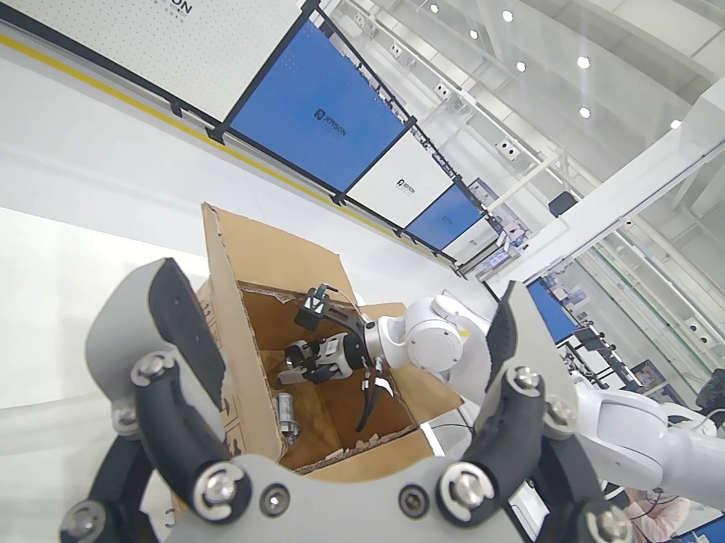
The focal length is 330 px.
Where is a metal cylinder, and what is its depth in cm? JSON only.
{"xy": [283, 401], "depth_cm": 49.9}
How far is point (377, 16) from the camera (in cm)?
622.1
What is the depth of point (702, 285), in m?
5.06
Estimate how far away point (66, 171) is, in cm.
132.5
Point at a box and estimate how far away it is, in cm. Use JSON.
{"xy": [264, 269], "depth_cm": 47.5}
